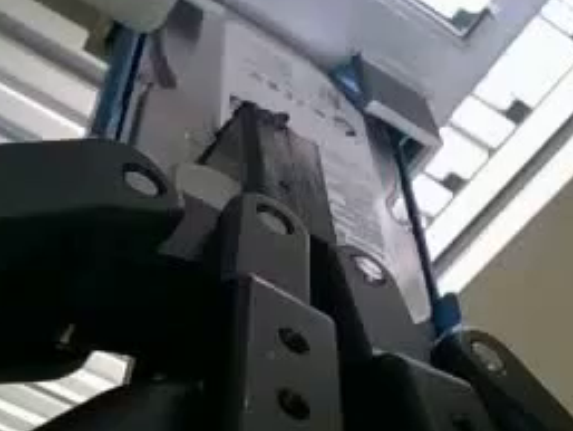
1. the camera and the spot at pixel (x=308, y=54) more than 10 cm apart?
yes
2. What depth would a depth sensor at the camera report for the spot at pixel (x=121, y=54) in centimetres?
25.1
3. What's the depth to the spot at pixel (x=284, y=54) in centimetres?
31.6
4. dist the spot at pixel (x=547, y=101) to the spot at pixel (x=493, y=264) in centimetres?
110.7
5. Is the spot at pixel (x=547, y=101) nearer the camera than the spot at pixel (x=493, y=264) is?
yes
